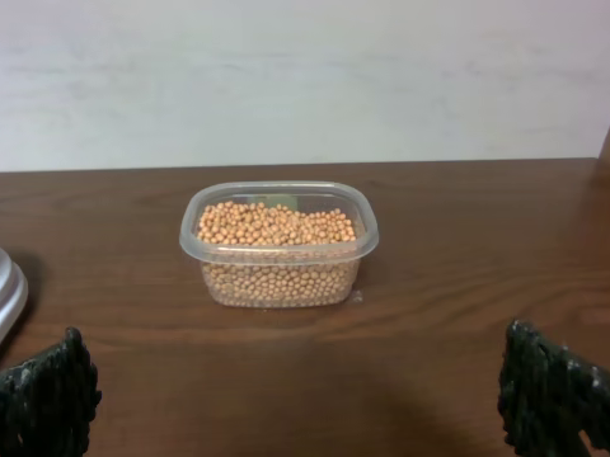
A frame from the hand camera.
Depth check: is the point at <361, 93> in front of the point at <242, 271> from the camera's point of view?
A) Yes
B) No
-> B) No
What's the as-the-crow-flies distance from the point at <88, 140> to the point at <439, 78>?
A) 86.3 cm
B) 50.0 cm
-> B) 50.0 cm
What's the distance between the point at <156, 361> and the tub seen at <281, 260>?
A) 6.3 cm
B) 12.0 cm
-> B) 12.0 cm
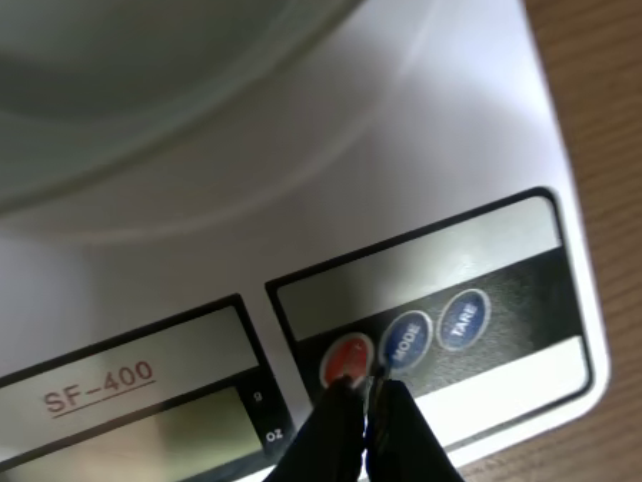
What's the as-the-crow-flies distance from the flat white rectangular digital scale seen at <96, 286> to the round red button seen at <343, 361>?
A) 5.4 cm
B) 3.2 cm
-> A) 5.4 cm
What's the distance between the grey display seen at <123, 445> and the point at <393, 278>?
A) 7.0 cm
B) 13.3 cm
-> A) 7.0 cm
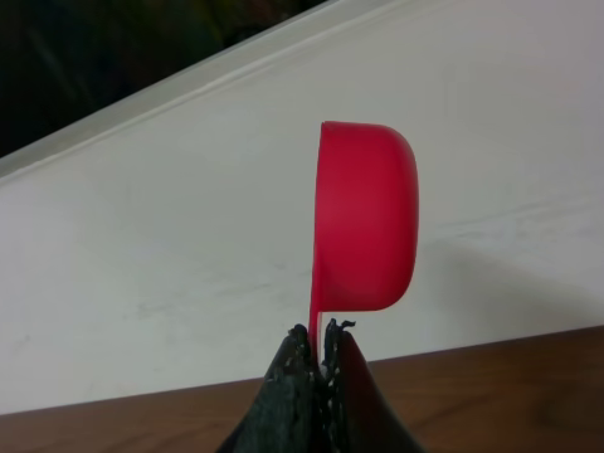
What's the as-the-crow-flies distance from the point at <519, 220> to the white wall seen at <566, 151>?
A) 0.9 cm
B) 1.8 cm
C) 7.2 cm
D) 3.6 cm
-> C) 7.2 cm
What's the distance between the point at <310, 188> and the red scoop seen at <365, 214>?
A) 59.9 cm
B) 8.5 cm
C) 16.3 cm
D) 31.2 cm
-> D) 31.2 cm
